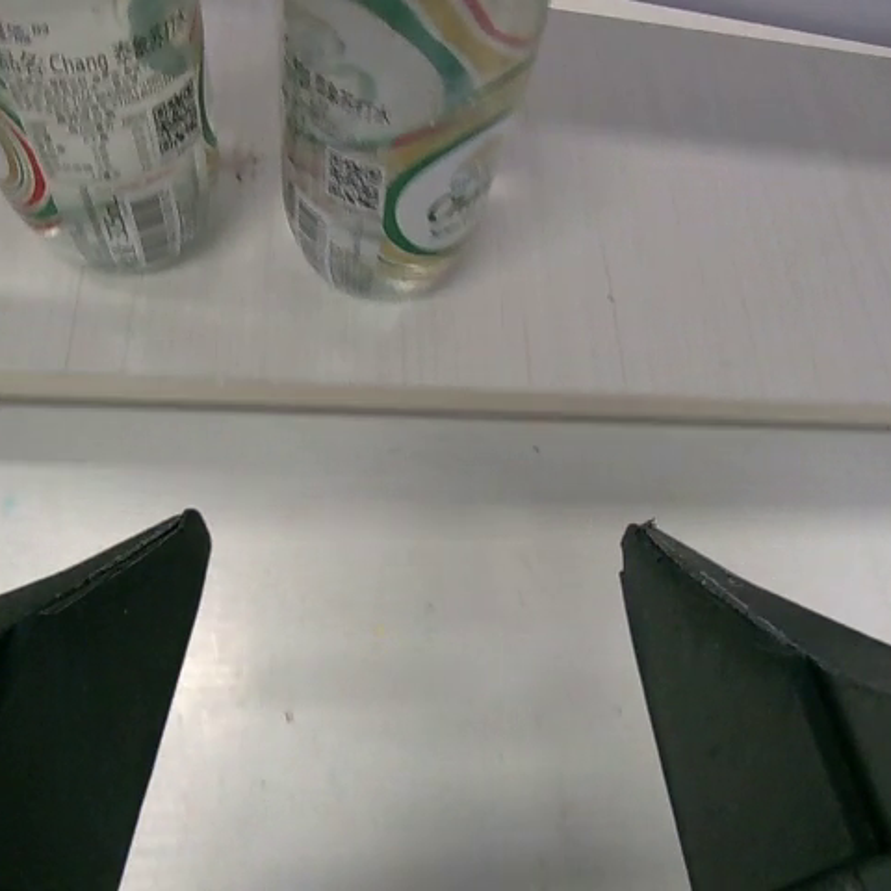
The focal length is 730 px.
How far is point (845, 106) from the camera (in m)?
0.340
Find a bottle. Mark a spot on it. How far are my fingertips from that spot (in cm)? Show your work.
Where the fingertips would meet: pixel (412, 536), depth: about 14.9 cm
Bottle: pixel (400, 88), depth: about 16.6 cm
Ahead = object depth - fingertip depth = 16.6 - 14.9 = 1.7 cm
Right of the fingertips: about -0.3 cm
Down from the fingertips: about -10.1 cm
Total distance = sqrt(ahead^2 + right^2 + down^2) = sqrt(1.7^2 + (-0.3)^2 + (-10.1)^2) = 10.2 cm
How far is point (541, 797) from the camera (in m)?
0.260
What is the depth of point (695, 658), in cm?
10.7
